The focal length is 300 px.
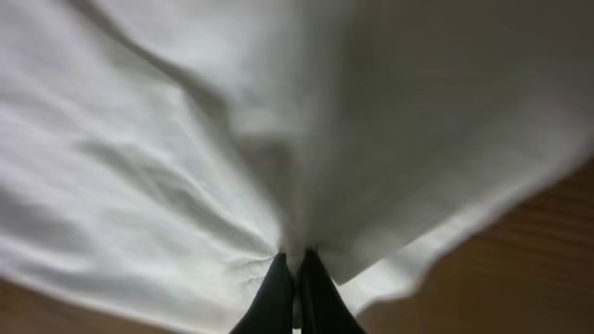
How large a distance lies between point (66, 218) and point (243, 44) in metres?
0.135

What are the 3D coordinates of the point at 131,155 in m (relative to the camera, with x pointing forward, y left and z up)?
(0.123, 0.067, 0.004)

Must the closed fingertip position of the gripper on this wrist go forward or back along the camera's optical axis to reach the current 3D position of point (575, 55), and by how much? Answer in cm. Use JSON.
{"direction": "back", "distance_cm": 1.8}

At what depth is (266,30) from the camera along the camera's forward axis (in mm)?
87

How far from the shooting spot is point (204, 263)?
0.482 ft

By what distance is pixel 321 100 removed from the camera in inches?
3.75

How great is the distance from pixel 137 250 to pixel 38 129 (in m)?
0.070

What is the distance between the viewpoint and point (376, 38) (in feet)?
0.273

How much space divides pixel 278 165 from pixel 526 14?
82 millimetres

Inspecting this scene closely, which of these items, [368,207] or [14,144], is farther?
[14,144]

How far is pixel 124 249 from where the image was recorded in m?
0.153

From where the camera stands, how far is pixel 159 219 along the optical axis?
13.9cm

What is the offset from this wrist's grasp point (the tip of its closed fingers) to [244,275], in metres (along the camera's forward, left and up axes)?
(0.049, 0.024, -0.018)

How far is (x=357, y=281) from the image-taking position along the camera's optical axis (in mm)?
131

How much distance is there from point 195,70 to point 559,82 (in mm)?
105

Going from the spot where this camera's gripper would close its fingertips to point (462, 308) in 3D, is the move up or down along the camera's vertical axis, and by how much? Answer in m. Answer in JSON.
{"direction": "down", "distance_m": 0.026}

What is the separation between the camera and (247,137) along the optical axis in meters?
0.106

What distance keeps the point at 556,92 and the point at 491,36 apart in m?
0.025

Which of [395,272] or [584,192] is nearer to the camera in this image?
[584,192]

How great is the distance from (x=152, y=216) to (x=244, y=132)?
0.068m

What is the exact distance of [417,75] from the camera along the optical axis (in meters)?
0.086

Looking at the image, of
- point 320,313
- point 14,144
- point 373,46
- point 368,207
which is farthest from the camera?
point 14,144

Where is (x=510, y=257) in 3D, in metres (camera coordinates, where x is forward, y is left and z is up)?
(0.110, -0.080, -0.034)

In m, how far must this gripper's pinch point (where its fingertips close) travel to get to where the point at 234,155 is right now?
0.047

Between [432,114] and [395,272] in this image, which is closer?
[432,114]

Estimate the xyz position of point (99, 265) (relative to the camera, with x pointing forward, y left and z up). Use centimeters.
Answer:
(16.4, 10.7, -5.5)

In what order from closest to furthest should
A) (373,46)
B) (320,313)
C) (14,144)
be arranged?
(320,313) → (373,46) → (14,144)
